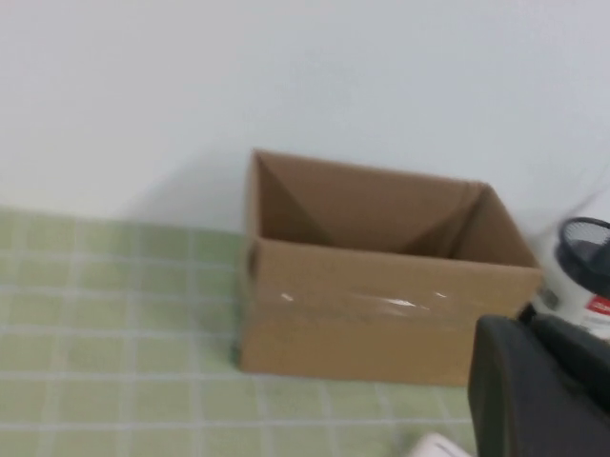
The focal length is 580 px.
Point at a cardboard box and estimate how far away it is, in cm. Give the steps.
Position in the image: (381, 287)
Edge pixels: (243, 260), (539, 284)
Apparent span = √((539 - 243)² + (284 - 260)²) = 297 px
True span ≈ 20.3 cm
Depth = focal length × true span / apparent span = 580 × 20.3 / 297 = 39.6 cm
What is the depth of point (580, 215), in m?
0.592
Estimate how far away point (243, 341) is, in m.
0.431
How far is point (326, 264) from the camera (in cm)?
37.6
